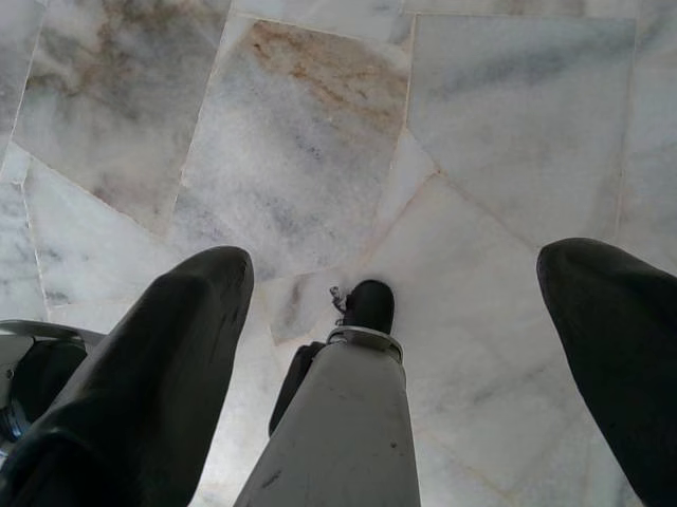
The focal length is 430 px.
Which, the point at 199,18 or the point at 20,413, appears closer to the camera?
the point at 20,413

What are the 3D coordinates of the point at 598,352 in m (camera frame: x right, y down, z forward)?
(0.048, 0.020, 0.078)

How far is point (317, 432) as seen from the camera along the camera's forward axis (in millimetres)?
171

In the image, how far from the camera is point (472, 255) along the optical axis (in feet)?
2.108

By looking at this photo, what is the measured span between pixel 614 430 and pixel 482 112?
628mm

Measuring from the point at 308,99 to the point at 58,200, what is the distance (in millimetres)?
453

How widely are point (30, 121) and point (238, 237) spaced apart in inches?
16.20

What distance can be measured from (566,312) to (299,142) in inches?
24.14

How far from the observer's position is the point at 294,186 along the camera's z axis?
66.8 centimetres

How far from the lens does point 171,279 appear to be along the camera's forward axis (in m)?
0.075

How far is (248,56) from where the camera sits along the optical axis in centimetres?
66.9

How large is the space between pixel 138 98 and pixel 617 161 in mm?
749

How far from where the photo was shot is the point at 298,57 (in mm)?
661

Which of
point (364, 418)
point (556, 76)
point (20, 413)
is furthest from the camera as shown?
point (556, 76)

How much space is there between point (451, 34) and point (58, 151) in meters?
0.663

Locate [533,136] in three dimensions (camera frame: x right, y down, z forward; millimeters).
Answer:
(291, -164, 629)

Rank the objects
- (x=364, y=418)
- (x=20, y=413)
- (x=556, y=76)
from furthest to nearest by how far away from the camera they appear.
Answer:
(x=556, y=76), (x=20, y=413), (x=364, y=418)

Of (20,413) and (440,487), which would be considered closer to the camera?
(20,413)

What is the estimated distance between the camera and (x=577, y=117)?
62.3 centimetres

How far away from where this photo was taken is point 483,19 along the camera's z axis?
2.066 feet

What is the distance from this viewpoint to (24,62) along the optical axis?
2.337ft

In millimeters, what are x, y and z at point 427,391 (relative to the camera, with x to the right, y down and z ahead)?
(140, 224, 657)
